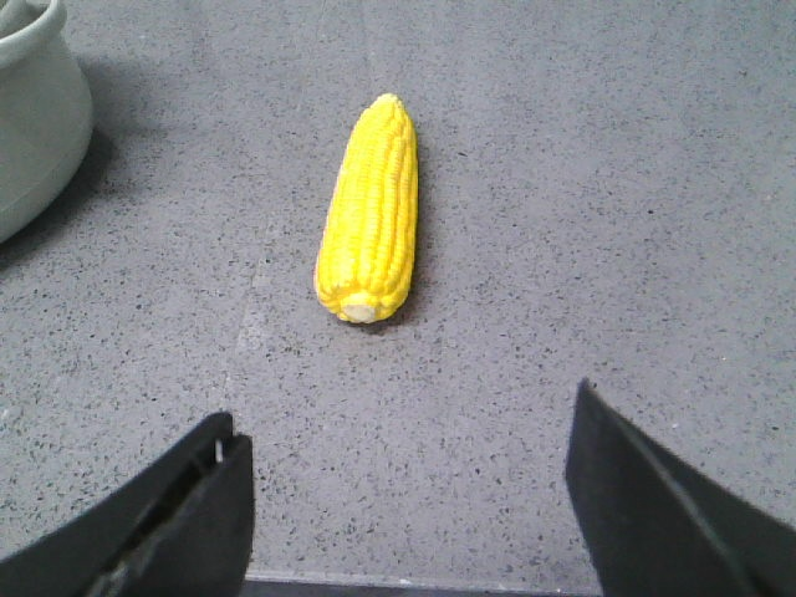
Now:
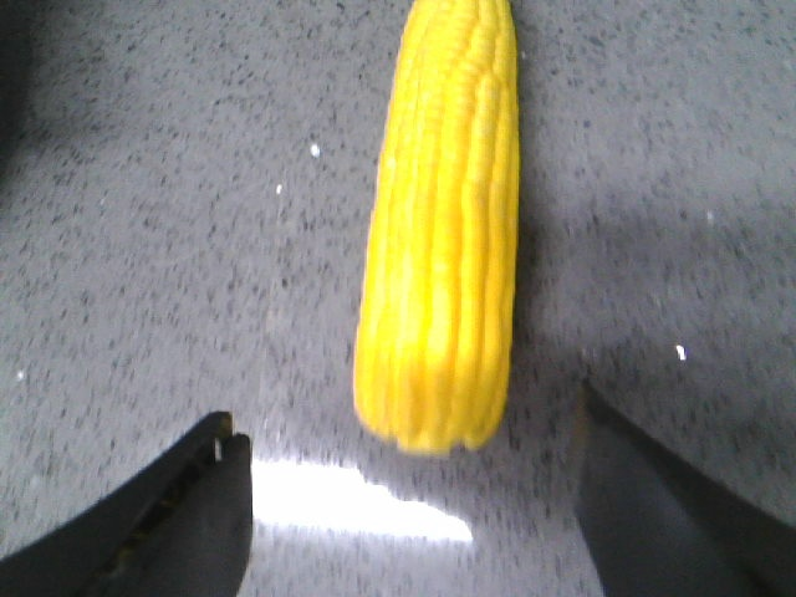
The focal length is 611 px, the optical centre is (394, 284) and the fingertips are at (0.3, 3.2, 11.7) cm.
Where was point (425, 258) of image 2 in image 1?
[363, 201]
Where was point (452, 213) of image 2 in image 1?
[379, 183]
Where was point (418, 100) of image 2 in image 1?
[361, 144]
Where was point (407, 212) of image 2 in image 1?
[353, 185]
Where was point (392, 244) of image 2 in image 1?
[343, 199]
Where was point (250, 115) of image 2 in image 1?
[255, 182]
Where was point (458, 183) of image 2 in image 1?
[382, 172]
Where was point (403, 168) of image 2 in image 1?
[351, 169]
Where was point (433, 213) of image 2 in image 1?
[368, 183]
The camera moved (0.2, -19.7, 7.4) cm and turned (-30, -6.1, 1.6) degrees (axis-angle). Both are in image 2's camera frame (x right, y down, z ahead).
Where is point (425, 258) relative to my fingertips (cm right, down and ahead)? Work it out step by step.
In image 1: (363, 201)
Lens distortion: small
Corrected for the turn = (363, 201) rotated by (30, 6.1, -1.6) degrees = (422, -189)
Parallax in y = -189 - 258 = -447 px
Pixels from centre = -189 - 284 = -473 px
Depth = (focal length * move down - pixels from centre * move ahead) / parallax = (611 * (-19.7) - (-473) * 7.4) / (-447) = (-12036.7 - (-3500.2)) / (-447) = -8536.5 / (-447) = 19.1 cm
Right of the camera = (x - centre x) * depth / focal length = (425 - 394) * 19.1 / 611 = 1.0 cm
Down from the camera = (y - centre y) * depth / focal length = (258 - 284) * 19.1 / 611 = -0.8 cm
Offset = (right, down, depth) - fingertips = (1.0, -0.8, 19.1) - (0.3, 3.2, 11.7) = (0.7, -4.0, 7.4) cm
If I closed now, would that point be between the fingertips? no
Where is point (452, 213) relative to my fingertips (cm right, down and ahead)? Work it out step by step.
In image 1: (379, 183)
Lens distortion: small
Corrected for the turn = (379, 183) rotated by (30, 6.1, -1.6) degrees = (442, -219)
Parallax in y = -219 - 213 = -432 px
Pixels from centre = -219 - 284 = -503 px
Depth = (focal length * move down - pixels from centre * move ahead) / parallax = (611 * (-19.7) - (-503) * 7.4) / (-432) = (-12036.7 - (-3722.2)) / (-432) = -8314.5 / (-432) = 19.2 cm
Right of the camera = (x - centre x) * depth / focal length = (452 - 394) * 19.2 / 611 = 1.8 cm
Down from the camera = (y - centre y) * depth / focal length = (213 - 284) * 19.2 / 611 = -2.2 cm
Offset = (right, down, depth) - fingertips = (1.8, -2.2, 19.2) - (0.3, 3.2, 11.7) = (1.5, -5.4, 7.5) cm
If I closed now, would that point be between the fingertips? no
